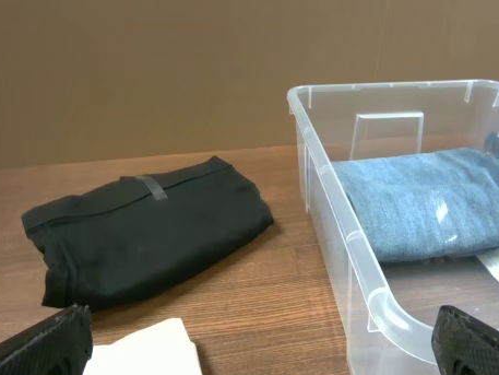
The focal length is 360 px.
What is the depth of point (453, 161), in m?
0.402
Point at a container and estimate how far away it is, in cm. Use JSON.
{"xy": [365, 120], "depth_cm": 46.6}
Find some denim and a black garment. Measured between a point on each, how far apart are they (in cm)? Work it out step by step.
Denim: pixel (447, 202), depth ≈ 34.5 cm
Black garment: pixel (125, 241), depth ≈ 34.3 cm
Offset across the image ≈ 31.6 cm
Depth offset = 34.5 - 34.3 = 0.2 cm
Straight-line distance = sqrt(offset across the image^2 + depth offset^2) = sqrt(31.6^2 + 0.2^2) = 31.6 cm
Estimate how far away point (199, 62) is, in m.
0.540
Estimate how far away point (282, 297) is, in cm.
32.8
